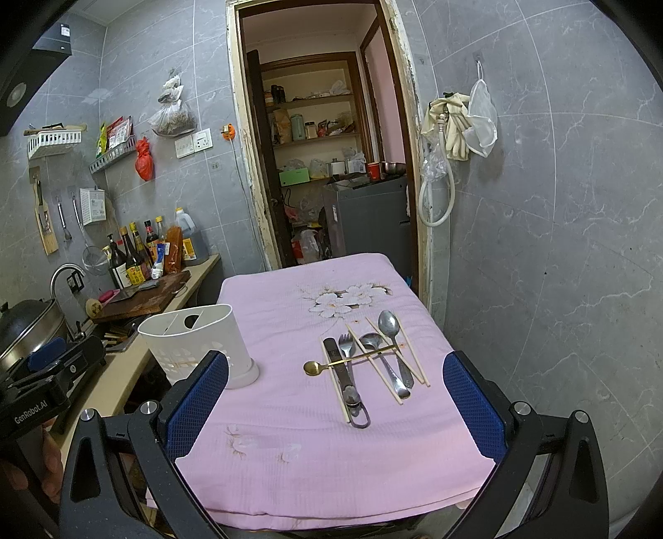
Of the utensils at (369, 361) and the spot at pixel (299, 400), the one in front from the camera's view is the spot at pixel (299, 400).
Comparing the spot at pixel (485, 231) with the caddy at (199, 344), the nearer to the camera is the caddy at (199, 344).
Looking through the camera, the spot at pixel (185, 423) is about 6.6 cm away.
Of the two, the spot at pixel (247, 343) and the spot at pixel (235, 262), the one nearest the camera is the spot at pixel (247, 343).
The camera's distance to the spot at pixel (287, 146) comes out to 207.1 cm.
